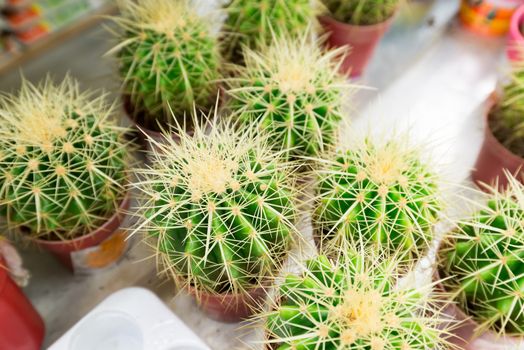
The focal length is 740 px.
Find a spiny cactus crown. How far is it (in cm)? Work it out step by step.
Position in the image: (219, 209)
Opposite edges: (199, 129), (241, 291)
Size in pixels = √((241 - 199)² + (291 - 129)²) = 167 px
Physical size ≈ 10.0 cm
Distance from the camera = focal length × physical size / size in pixels = 740 × 10.0 / 167 = 44.3 cm
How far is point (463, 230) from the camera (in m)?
0.476
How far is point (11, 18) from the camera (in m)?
0.622
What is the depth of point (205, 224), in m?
0.432
